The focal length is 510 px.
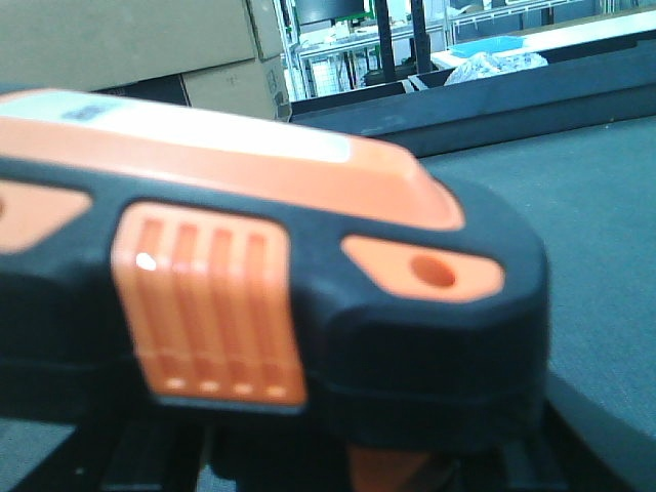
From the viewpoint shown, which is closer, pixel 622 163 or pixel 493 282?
pixel 493 282

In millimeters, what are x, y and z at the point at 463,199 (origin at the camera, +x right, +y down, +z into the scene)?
(21, -5, 78)

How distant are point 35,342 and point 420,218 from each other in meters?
0.050

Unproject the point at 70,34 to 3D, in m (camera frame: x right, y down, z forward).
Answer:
(-0.340, -0.259, 0.666)

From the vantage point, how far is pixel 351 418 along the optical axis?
0.208 ft

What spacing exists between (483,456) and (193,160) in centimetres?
6.3

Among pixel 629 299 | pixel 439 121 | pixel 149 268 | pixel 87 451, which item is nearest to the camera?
pixel 149 268

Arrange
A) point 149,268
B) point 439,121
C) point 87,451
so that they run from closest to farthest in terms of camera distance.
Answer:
point 149,268, point 87,451, point 439,121

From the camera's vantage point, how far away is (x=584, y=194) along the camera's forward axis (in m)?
0.477

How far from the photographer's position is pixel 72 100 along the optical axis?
0.085 m

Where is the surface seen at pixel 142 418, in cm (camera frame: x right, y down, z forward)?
(-2.4, 2.4, 6.7)

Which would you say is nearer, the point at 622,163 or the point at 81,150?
the point at 81,150

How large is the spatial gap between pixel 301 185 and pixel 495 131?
0.654 meters

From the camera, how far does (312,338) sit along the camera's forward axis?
60 millimetres

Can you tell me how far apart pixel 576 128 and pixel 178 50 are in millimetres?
534

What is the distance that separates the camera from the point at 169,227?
6.2 centimetres

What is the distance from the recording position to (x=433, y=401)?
6.1 cm

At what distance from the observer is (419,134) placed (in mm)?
679

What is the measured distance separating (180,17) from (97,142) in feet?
2.194

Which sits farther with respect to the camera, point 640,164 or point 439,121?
point 439,121

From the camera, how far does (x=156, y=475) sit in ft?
0.250

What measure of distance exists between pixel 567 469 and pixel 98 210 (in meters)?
0.073

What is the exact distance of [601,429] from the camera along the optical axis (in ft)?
0.242
